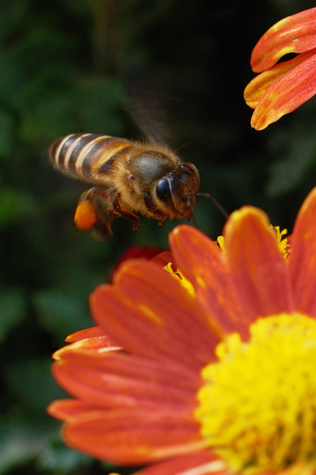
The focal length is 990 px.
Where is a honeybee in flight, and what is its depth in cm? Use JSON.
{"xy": [125, 180], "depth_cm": 7.4}
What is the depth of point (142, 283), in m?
0.05
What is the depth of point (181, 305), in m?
0.05
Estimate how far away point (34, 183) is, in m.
0.10
